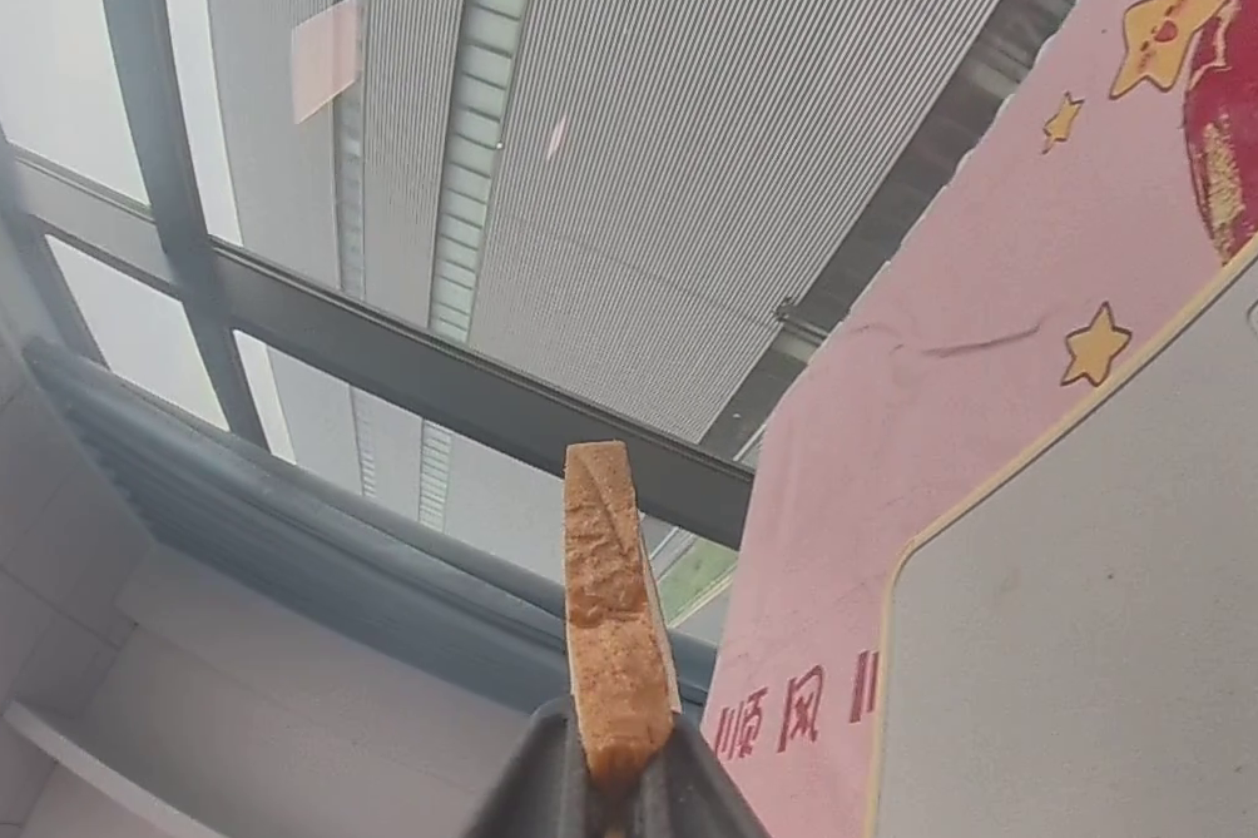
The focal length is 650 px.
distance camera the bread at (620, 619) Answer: about 9.1 cm
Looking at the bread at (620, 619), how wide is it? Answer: about 1.4 cm
